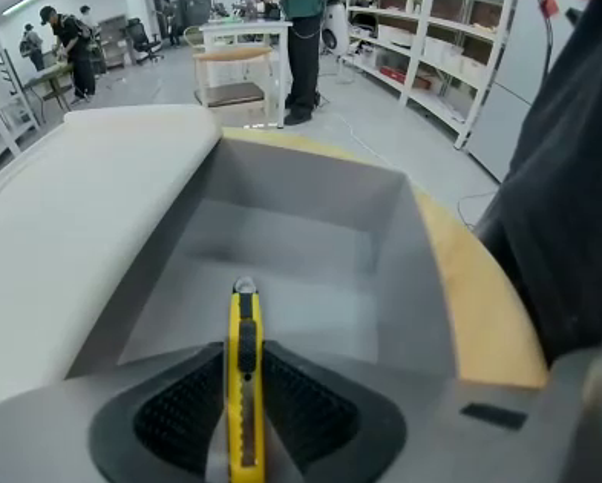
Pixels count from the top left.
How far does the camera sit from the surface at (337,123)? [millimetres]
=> 2024 millimetres
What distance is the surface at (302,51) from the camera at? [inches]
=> 61.3 inches
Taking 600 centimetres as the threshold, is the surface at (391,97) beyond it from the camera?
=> no
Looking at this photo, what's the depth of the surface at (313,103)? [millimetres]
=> 1956 millimetres
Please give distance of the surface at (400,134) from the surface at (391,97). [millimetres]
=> 1154 millimetres
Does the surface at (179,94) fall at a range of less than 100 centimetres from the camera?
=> no
